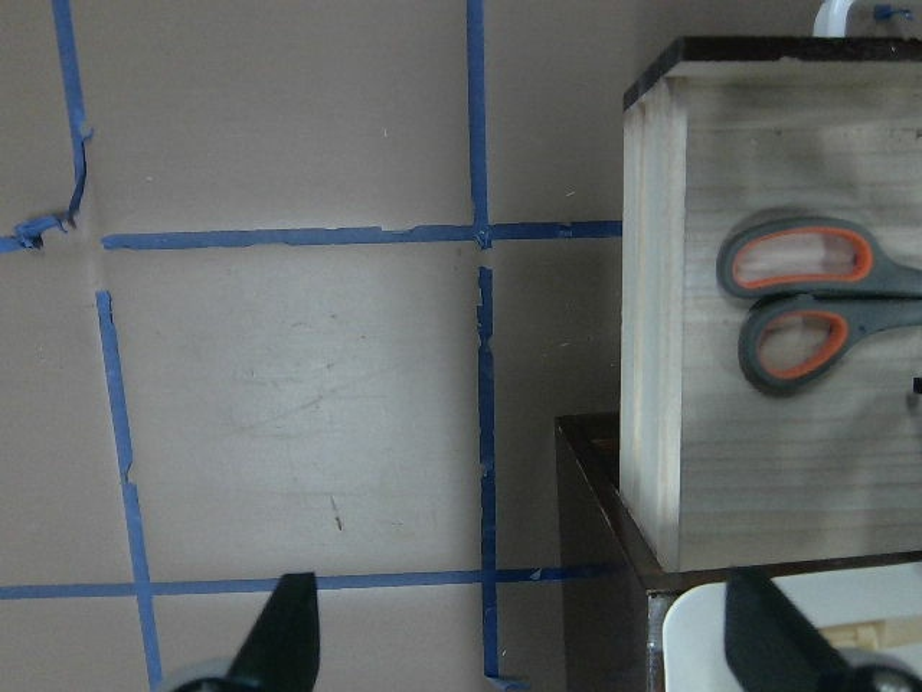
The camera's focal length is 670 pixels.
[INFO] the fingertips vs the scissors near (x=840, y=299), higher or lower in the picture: Lower.
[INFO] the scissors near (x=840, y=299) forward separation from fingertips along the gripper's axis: 16 centimeters.
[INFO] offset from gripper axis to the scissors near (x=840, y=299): Right 16 centimeters, up 6 centimeters.
